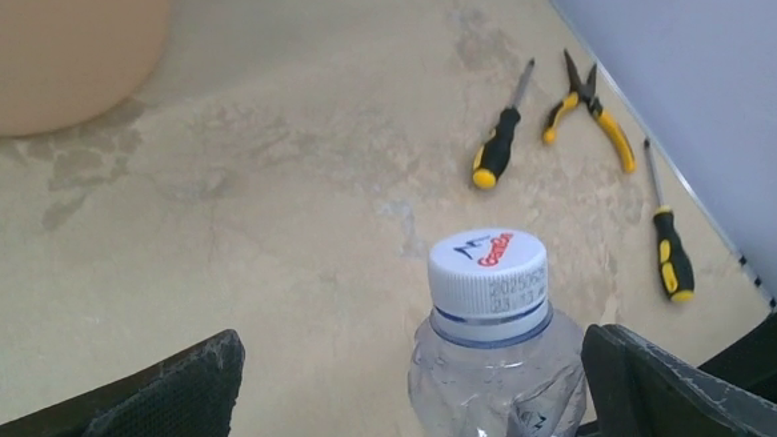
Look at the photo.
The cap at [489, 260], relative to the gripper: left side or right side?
right
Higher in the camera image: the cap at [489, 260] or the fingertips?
the cap at [489, 260]
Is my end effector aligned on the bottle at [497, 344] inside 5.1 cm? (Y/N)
Y
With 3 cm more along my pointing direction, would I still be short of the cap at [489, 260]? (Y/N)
N
